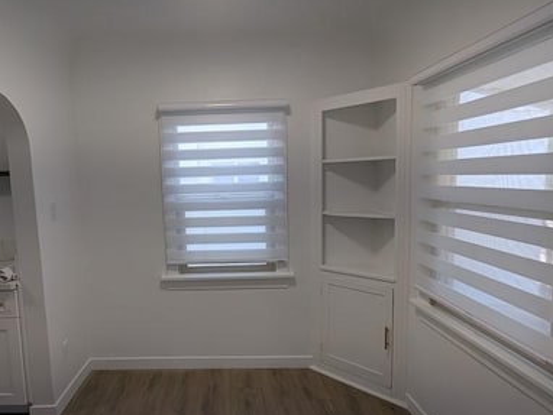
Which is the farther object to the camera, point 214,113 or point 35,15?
point 214,113

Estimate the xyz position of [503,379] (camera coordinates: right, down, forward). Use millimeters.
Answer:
(901, 713, 1736)

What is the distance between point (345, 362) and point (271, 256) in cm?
90

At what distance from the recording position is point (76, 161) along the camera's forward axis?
2557 millimetres

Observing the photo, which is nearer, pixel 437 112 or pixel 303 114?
pixel 437 112

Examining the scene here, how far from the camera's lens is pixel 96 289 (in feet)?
8.78

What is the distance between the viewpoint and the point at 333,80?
283 cm

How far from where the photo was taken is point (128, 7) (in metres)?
2.14

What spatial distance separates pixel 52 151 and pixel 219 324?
1728 millimetres

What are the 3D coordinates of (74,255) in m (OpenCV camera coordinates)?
(-1.47, 0.35, 2.48)

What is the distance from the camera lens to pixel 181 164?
2.68 m

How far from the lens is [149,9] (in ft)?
7.20

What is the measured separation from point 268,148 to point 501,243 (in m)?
1.53

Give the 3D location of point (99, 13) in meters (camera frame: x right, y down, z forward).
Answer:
(-1.10, -1.19, 2.17)

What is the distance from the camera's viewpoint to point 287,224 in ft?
9.35

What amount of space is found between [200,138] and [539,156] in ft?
6.20

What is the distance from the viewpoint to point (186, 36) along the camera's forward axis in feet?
8.50

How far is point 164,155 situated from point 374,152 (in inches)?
58.8

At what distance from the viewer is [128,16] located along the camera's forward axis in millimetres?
2248

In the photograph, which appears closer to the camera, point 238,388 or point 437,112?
point 437,112

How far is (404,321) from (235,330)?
3.87 ft
